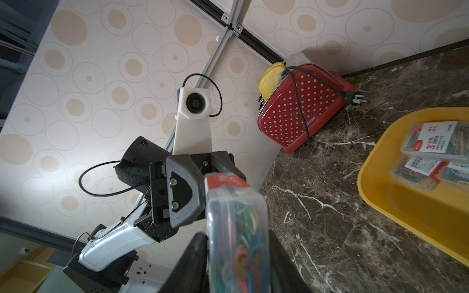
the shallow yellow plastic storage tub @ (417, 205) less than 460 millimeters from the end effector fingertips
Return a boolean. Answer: True
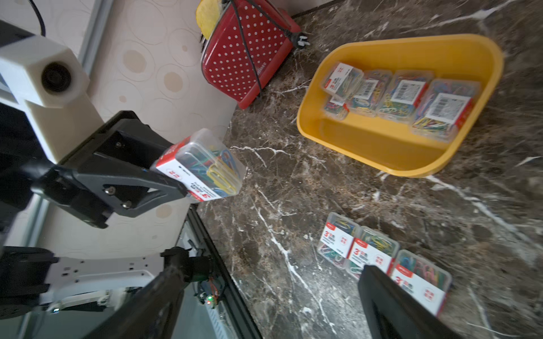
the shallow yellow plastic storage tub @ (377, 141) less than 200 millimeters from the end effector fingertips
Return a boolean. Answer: False
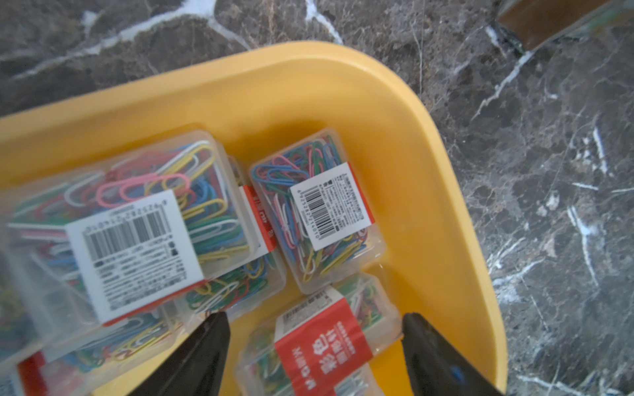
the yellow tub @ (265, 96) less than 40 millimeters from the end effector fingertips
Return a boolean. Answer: False
